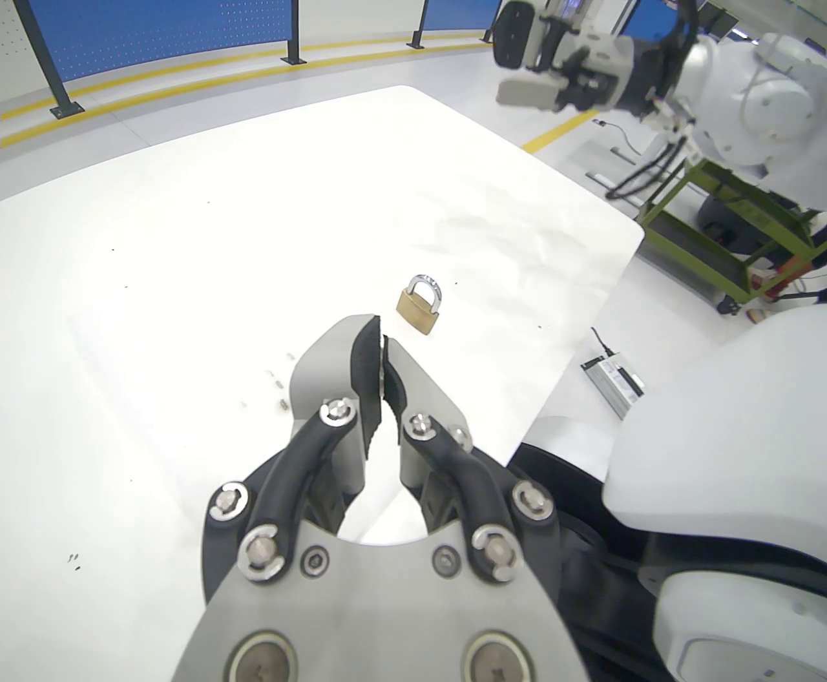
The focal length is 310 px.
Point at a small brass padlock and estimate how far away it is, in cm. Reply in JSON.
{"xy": [411, 306], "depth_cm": 31.6}
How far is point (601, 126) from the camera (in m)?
2.570
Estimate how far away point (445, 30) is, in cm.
289.3
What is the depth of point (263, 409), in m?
0.259
